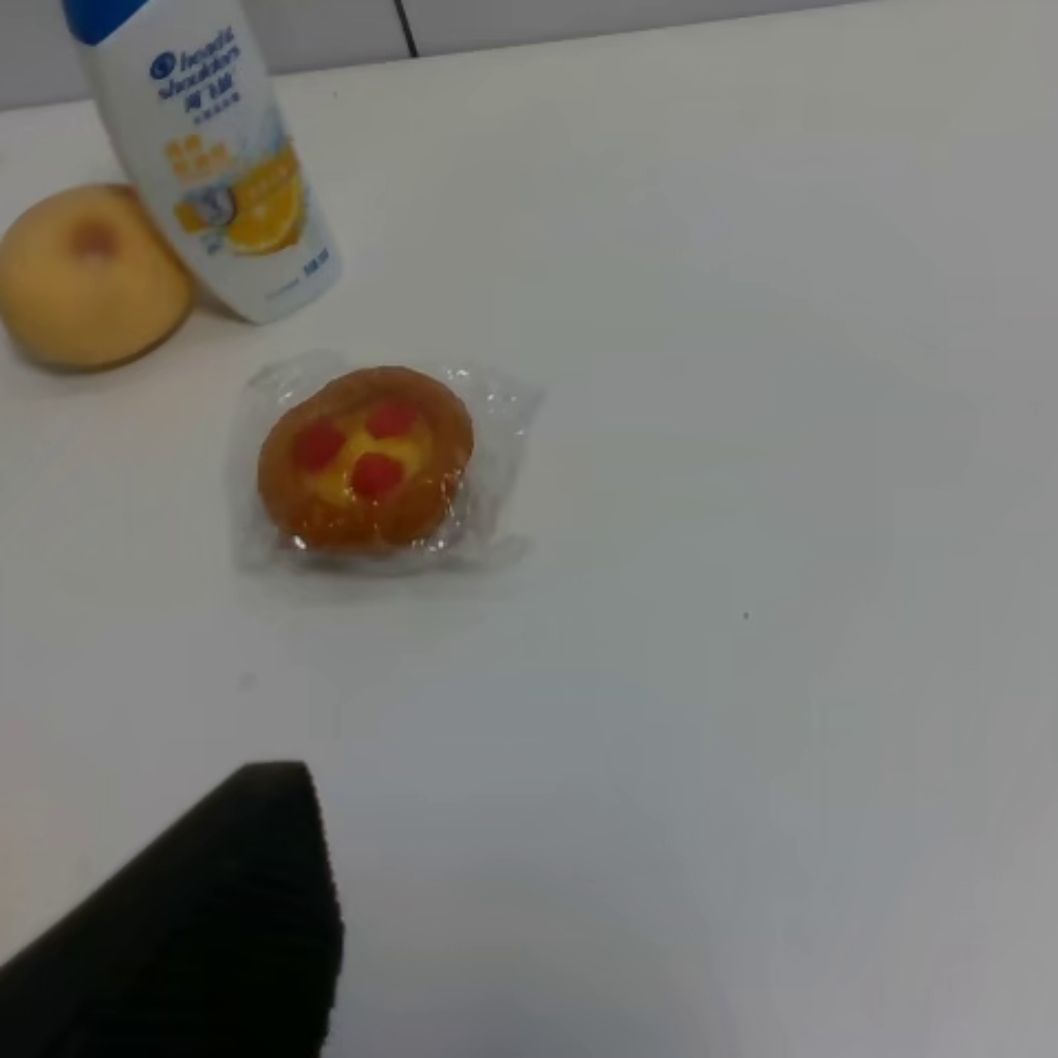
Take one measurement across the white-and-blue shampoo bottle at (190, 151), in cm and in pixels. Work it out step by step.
Physical size ~ 6.0 cm
Edges: (129, 175), (283, 117)
Size in pixels = sqrt((283 - 129)**2 + (175 - 117)**2) = 165 px
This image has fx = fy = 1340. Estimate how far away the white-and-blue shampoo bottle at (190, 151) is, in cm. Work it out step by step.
Depth = focal length * physical size / size in pixels = 1340 * 6.0 / 165 = 48.7 cm
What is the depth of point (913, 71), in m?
0.64
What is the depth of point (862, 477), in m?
0.49
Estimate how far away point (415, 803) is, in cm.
41.2
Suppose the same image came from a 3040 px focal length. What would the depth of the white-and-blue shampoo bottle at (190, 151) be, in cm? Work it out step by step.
Depth = focal length * physical size / size in pixels = 3040 * 6.0 / 165 = 110.5 cm
